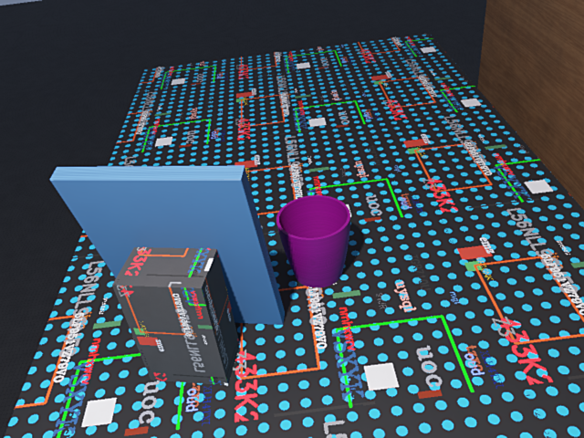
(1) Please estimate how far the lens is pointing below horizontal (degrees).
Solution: 37 degrees.
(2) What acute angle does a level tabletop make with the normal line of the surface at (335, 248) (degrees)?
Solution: 7 degrees.
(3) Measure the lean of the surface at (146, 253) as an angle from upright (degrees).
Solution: 90 degrees.
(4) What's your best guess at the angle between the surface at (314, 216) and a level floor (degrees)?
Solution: 83 degrees.
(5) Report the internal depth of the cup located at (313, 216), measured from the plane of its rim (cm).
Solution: 7 centimeters.
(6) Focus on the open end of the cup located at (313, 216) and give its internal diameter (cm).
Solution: 7 centimeters.
